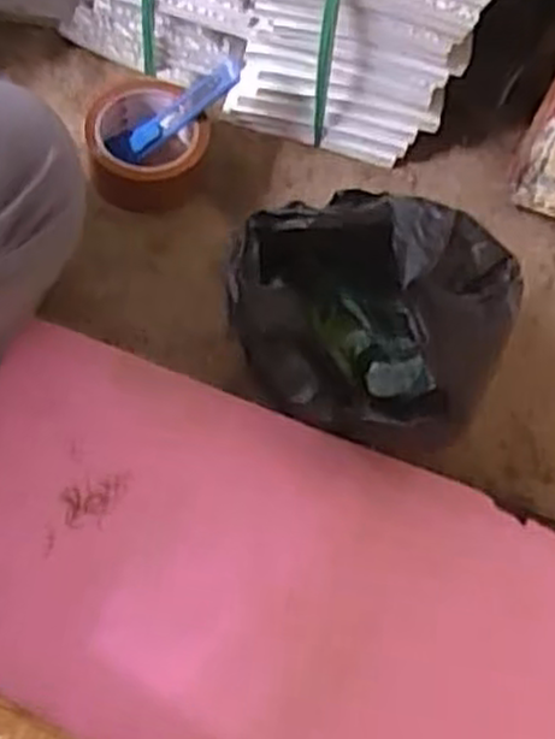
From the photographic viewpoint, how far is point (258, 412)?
634 mm

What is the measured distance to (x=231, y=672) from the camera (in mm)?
584

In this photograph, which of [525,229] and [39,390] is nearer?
[39,390]

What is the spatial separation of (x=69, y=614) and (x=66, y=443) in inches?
4.31

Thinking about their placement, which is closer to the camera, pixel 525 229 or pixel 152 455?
pixel 152 455

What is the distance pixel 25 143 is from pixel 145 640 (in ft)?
1.052

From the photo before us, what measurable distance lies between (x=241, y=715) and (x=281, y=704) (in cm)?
2.6

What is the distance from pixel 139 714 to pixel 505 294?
13.31 inches

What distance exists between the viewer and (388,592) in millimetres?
616

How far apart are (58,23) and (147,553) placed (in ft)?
1.466

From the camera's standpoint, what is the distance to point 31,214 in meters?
0.534

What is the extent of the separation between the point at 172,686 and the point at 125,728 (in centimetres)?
3.7

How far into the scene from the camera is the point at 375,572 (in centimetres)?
61.8

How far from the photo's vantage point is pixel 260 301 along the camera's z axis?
57.1cm

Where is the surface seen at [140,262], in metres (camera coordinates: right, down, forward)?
(-0.105, -0.082, 0.669)

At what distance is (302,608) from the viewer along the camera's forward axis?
60.7cm

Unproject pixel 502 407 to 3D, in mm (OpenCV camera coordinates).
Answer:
(164, 25, 686)

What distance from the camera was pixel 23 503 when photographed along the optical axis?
1.941ft

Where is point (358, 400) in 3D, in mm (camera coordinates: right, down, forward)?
(50, 18, 592)

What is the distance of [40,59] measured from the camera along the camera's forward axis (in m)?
0.742
